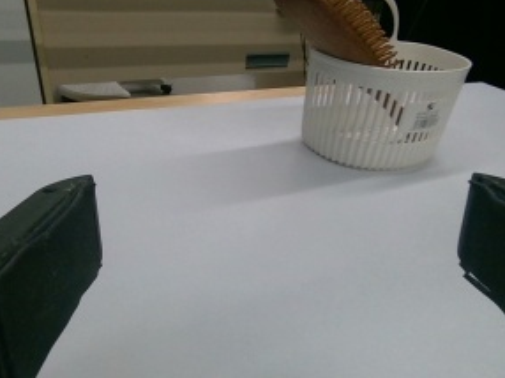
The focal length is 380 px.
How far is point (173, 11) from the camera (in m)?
1.428
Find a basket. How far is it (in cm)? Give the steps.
Position in the image: (378, 108)
Edge pixels: (309, 53), (447, 116)
Apparent size = √((447 - 309)² + (116 - 53)²) = 152 px
True size ≈ 14.3 cm
Depth = focal length × true size / apparent size = 380 × 14.3 / 152 = 35.8 cm
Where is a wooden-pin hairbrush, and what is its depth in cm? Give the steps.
Position in the image: (336, 22)
Edge pixels: (312, 45), (360, 2)
Apparent size = √((360 - 312)² + (45 - 2)²) = 64 px
True size ≈ 5.3 cm
Depth = focal length × true size / apparent size = 380 × 5.3 / 64 = 31.5 cm
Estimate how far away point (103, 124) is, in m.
0.423
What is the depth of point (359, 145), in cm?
36.0
